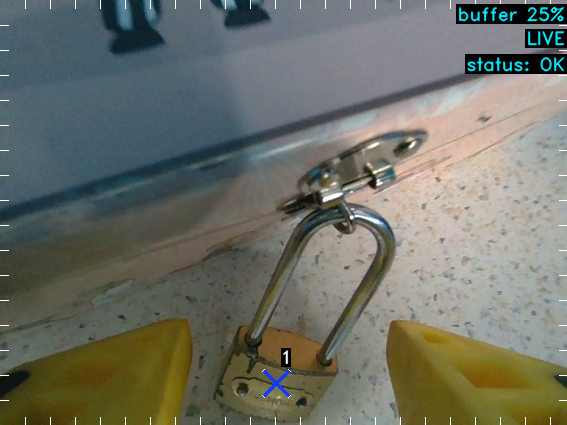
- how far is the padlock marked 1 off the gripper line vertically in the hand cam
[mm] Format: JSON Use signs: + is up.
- {"up_mm": -11}
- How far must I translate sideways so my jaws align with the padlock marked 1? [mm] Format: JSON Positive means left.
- {"left_mm": 3}
